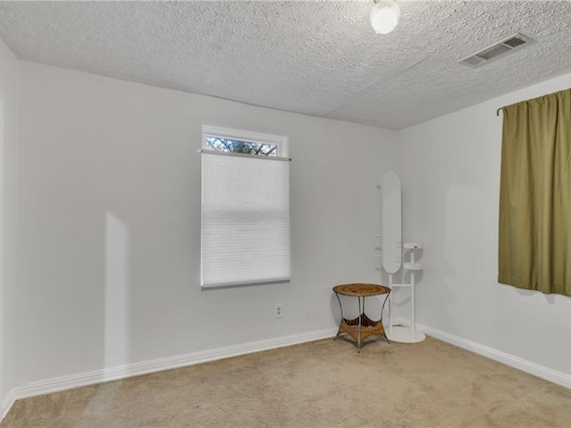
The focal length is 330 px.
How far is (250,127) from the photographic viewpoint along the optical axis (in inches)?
126

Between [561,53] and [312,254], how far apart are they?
100.0 inches

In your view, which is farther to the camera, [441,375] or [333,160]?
[333,160]

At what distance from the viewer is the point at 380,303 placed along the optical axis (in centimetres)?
386

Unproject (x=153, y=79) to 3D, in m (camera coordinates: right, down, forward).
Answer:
(-1.07, -1.08, 2.65)

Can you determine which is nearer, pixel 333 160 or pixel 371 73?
pixel 371 73

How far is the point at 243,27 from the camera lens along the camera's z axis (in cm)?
194

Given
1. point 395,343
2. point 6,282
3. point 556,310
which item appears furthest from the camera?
point 395,343

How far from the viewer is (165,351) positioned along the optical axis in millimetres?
2763

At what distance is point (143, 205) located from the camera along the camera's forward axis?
8.93 ft

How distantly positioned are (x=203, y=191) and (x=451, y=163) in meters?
2.54

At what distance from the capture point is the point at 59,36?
205 centimetres

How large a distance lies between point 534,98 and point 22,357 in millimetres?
4409

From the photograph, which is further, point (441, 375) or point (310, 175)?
point (310, 175)

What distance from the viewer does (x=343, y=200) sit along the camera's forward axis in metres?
3.70

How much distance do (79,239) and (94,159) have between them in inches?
25.0

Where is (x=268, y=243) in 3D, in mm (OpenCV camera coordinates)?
(-164, 292, 3232)

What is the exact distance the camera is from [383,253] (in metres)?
3.74

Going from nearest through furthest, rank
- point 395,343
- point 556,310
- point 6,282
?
point 6,282, point 556,310, point 395,343

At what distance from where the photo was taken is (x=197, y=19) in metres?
1.86

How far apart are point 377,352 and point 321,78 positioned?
252 cm

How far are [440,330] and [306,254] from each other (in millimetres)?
1655

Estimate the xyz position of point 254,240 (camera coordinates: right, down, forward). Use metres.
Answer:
(-0.30, 0.26, 3.16)
